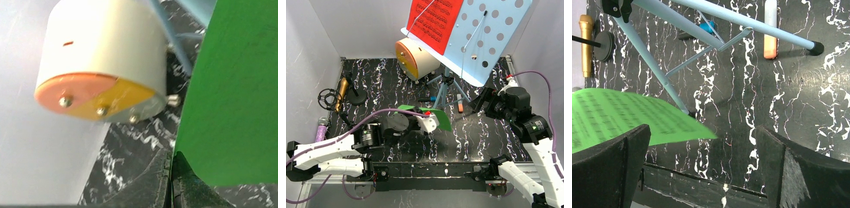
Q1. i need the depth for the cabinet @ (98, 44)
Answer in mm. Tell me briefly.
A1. Looks like 479 millimeters.

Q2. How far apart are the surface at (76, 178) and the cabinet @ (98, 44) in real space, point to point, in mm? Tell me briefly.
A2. My estimate is 487 millimeters.

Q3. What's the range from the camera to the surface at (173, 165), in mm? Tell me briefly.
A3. I'd estimate 111 millimeters.

